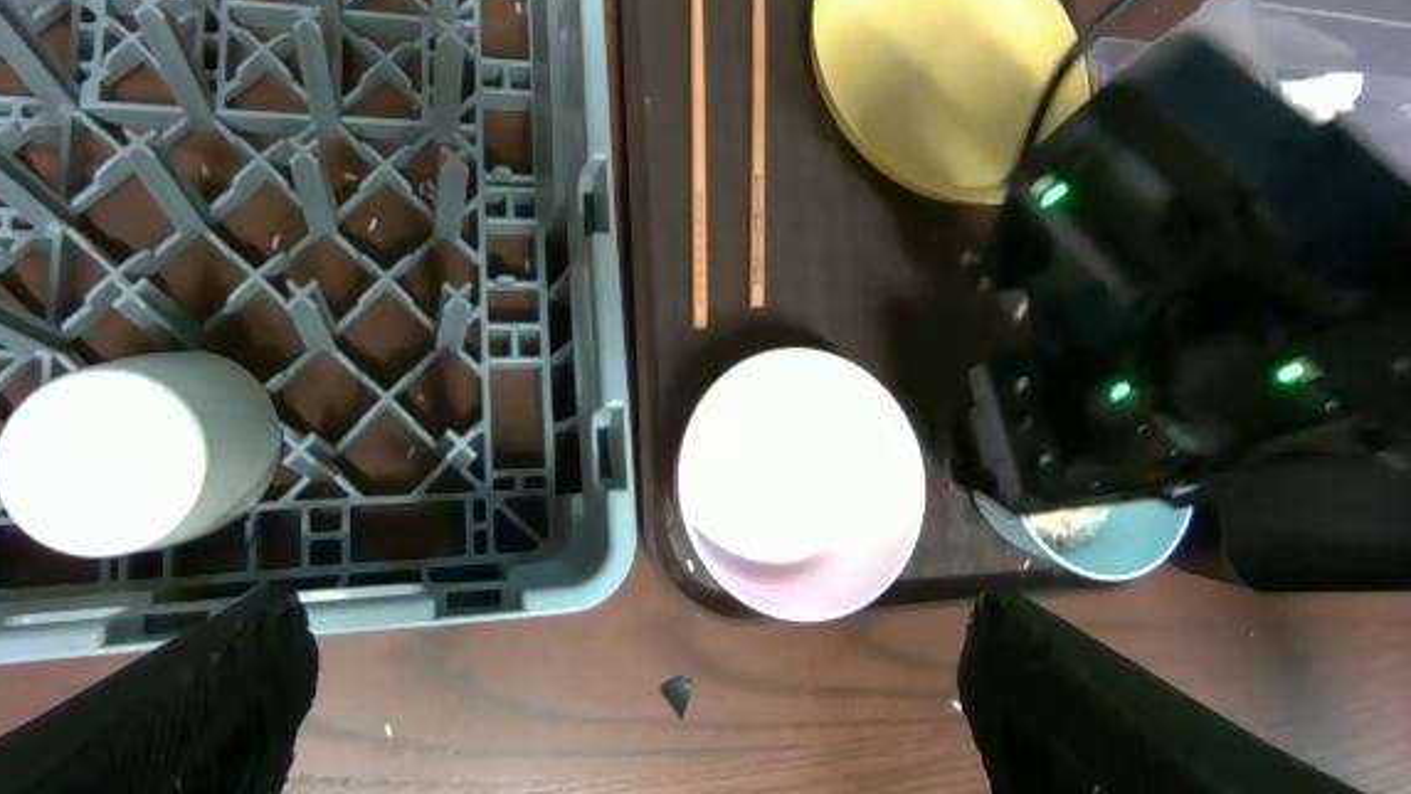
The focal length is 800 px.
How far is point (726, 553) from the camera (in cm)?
38.2
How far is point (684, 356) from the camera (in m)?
0.400
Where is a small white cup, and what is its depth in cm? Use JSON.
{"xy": [136, 454], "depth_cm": 23.7}
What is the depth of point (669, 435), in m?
0.389
